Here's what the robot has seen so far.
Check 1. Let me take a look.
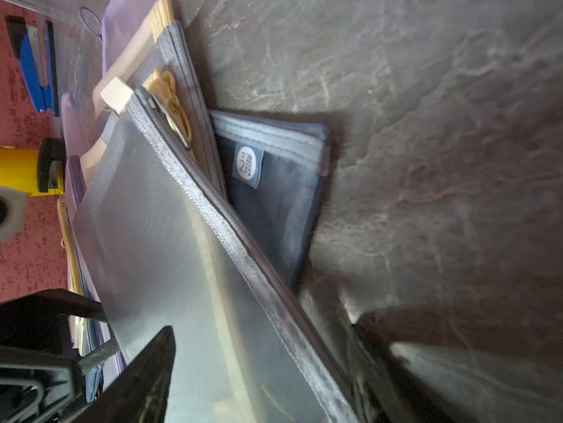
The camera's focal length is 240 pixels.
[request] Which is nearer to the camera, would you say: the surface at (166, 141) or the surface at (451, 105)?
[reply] The surface at (451, 105)
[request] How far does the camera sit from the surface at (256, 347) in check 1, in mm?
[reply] 110 millimetres
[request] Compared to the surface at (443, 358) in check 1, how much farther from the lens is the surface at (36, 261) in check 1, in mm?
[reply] 455 millimetres
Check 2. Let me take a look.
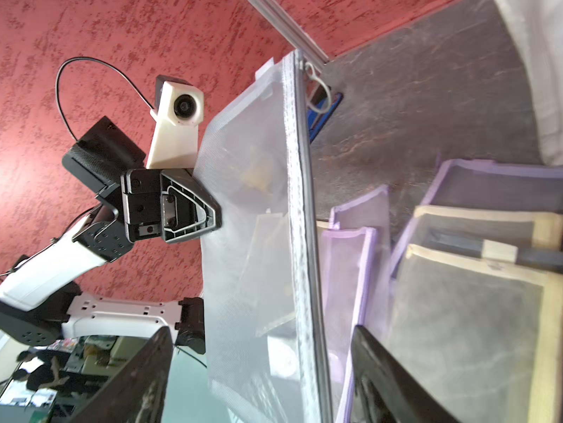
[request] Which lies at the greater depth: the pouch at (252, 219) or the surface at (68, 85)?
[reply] The surface at (68, 85)
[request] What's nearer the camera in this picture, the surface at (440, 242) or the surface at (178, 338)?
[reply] The surface at (440, 242)
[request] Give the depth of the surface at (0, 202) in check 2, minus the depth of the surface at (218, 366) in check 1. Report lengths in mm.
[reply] 406 millimetres
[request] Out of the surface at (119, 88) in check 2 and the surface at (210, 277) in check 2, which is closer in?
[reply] The surface at (210, 277) in check 2
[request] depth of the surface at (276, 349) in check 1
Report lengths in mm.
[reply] 107 millimetres
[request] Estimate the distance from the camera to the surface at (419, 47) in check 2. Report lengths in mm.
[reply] 472 millimetres
